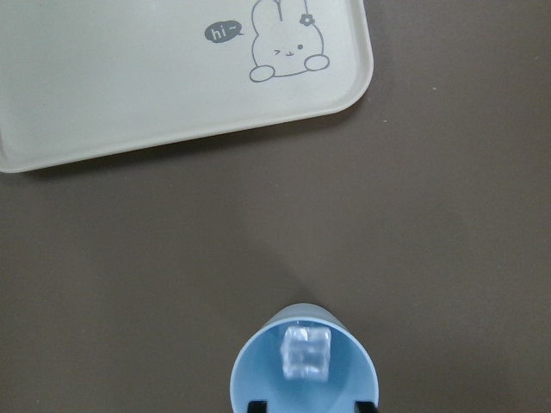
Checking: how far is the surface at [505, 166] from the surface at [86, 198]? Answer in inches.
12.2 inches
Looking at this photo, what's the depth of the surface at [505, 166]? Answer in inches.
11.1 inches
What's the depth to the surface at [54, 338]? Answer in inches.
12.0 inches
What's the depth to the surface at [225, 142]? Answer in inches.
11.7 inches
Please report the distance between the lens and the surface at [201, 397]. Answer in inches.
11.6 inches
